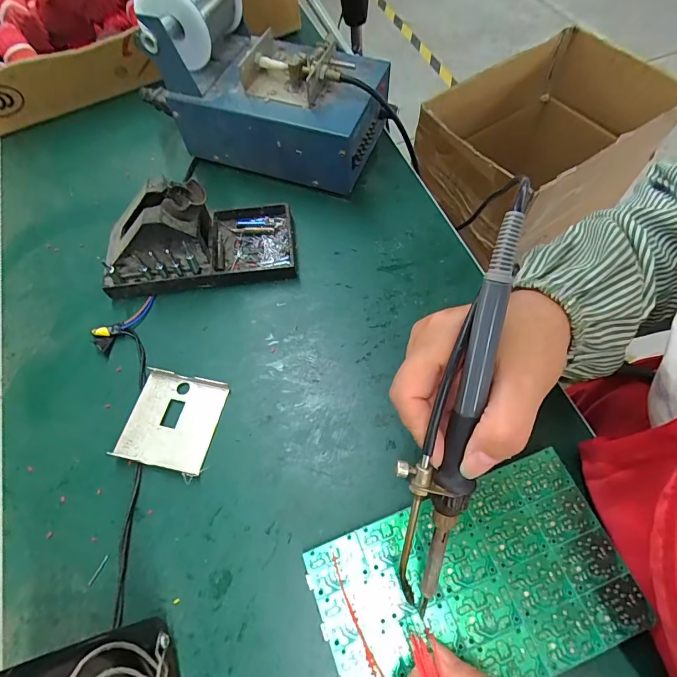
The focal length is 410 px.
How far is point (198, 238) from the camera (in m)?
0.31
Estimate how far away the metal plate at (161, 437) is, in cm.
30.1
